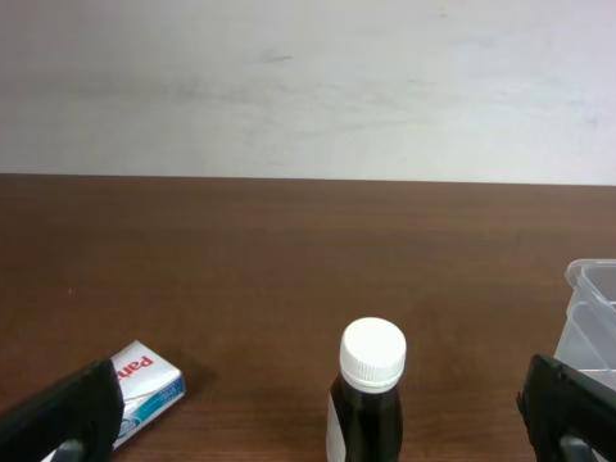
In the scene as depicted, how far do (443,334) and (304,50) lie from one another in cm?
40.4

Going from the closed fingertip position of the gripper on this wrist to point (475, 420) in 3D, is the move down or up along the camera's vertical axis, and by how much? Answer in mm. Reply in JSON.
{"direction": "down", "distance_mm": 95}

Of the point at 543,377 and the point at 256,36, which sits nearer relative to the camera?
the point at 543,377

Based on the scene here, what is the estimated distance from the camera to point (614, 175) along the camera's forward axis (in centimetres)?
62.2

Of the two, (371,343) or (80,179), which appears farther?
(80,179)

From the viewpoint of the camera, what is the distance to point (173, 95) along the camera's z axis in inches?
23.11

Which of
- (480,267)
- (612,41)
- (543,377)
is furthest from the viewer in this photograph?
(612,41)

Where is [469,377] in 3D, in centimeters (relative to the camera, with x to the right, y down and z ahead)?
(12.2, 11.1, 30.8)

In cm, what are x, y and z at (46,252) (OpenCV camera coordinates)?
(-28.0, 2.3, 45.7)

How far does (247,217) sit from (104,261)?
0.168 metres

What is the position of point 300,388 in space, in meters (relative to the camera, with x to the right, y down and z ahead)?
(-0.005, 0.114, 0.301)

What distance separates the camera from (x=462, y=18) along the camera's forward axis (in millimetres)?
528

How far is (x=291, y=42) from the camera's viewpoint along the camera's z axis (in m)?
0.550

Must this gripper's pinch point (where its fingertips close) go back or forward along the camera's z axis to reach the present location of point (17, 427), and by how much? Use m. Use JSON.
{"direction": "back", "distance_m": 0.029}

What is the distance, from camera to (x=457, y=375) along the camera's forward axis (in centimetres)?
31.1

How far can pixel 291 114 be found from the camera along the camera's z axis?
59.6cm

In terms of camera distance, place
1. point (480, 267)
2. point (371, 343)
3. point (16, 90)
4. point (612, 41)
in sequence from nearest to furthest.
point (371, 343), point (480, 267), point (612, 41), point (16, 90)

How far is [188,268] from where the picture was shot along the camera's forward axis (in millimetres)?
432

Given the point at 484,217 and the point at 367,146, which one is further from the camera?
the point at 367,146

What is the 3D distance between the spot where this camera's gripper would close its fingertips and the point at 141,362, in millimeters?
226

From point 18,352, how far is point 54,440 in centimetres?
32.0

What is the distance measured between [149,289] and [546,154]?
1.892ft

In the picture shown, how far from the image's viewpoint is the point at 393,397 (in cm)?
18.8

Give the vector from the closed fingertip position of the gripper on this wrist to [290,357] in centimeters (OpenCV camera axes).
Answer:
(-1.7, 6.5, 23.2)

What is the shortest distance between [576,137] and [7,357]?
0.725 metres

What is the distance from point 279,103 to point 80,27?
0.271 m

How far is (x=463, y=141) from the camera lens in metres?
0.606
